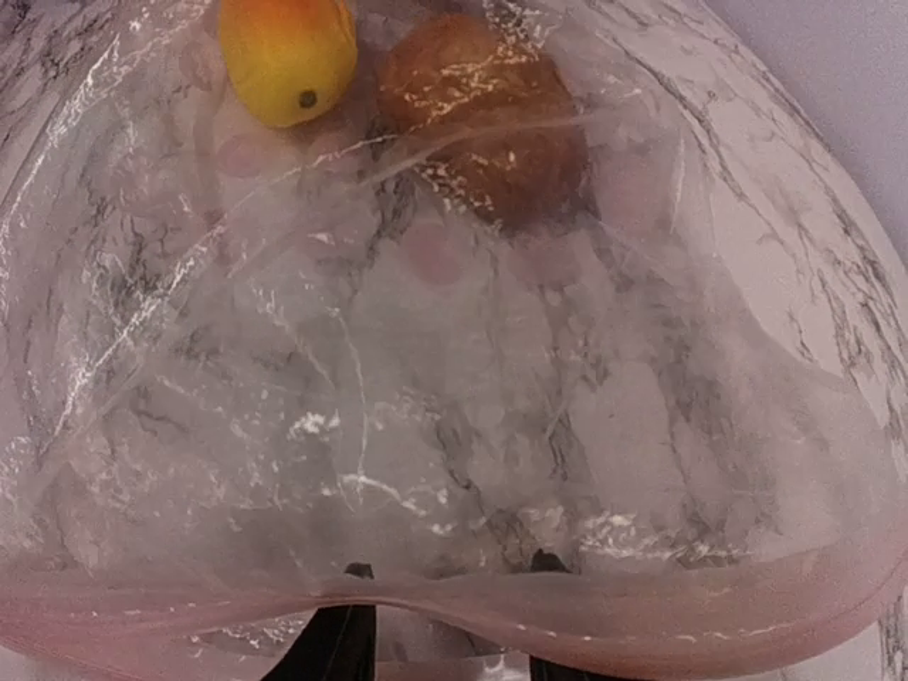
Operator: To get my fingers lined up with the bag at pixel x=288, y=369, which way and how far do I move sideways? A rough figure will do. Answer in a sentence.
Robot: Relative to the jaws, the side-to-side position of the bag at pixel x=288, y=369 is 5 cm left.
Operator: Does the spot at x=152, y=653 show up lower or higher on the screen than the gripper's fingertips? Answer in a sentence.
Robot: The spot at x=152, y=653 is lower in the 2D image.
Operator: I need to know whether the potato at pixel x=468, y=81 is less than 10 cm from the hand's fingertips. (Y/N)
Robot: N
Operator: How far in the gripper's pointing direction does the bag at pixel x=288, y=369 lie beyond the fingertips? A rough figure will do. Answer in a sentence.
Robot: Projected onto the approach axis, the distance from the fingertips to the bag at pixel x=288, y=369 comes to 7 cm.
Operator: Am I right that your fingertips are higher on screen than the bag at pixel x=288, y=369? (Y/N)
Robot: N.
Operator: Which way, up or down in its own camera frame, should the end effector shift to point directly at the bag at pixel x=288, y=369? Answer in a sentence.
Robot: To be aimed dead at the bag at pixel x=288, y=369, I should move in my camera view up.
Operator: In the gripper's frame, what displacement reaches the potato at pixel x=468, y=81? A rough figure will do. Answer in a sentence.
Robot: The fingertips will meet the potato at pixel x=468, y=81 after a gripper-frame move of 1 cm right, 10 cm up and 12 cm forward.
